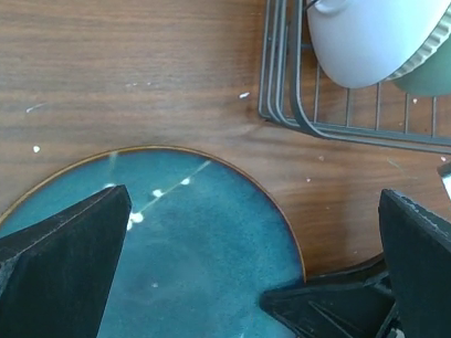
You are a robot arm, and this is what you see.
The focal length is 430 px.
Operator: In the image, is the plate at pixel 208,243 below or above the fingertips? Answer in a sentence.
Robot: In the image, the plate at pixel 208,243 is below the fingertips.
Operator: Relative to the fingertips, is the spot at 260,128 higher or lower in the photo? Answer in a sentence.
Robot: In the photo, the spot at 260,128 appears higher than the fingertips.
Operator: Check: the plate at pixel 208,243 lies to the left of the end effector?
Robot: Yes.
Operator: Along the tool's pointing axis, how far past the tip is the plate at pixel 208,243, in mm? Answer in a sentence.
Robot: Ignoring sideways offset, the plate at pixel 208,243 is ahead of the fingertips along the gripper's pointing direction by 63 mm.
